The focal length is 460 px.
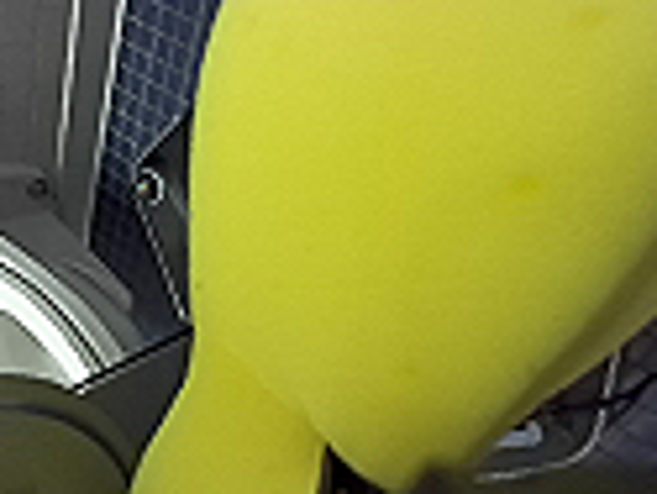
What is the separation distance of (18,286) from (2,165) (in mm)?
392

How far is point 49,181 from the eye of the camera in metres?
1.05

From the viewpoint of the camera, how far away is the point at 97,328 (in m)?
0.69

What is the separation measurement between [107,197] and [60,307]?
21.80 inches

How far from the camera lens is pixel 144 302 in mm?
1224

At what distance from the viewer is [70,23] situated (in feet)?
2.99

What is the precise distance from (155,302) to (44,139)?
19.03 inches

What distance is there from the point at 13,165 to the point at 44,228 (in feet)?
0.49

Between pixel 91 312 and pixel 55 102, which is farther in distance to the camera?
pixel 55 102

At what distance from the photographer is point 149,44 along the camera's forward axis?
0.98m

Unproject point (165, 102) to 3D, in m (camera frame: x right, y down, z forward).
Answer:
(-0.367, -0.326, 1.009)

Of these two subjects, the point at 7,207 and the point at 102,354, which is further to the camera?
the point at 7,207

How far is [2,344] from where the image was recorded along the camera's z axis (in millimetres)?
827

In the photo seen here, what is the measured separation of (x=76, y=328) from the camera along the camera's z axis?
0.69 meters

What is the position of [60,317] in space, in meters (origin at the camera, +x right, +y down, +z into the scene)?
(-0.421, 0.112, 0.688)

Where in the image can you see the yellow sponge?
[444, 228]

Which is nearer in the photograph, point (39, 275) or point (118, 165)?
point (39, 275)

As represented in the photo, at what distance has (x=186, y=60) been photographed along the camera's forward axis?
0.95 meters
